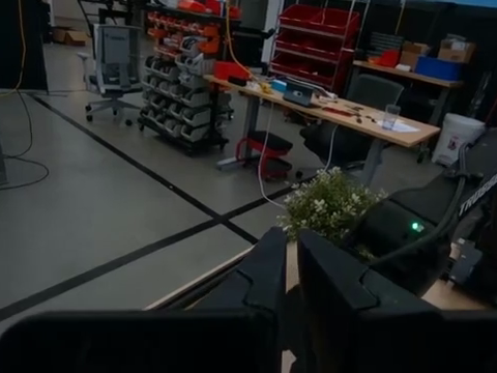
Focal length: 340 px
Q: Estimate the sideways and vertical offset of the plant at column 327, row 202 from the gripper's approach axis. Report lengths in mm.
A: 93 right and 146 down
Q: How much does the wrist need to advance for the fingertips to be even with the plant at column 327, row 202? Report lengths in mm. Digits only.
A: 399
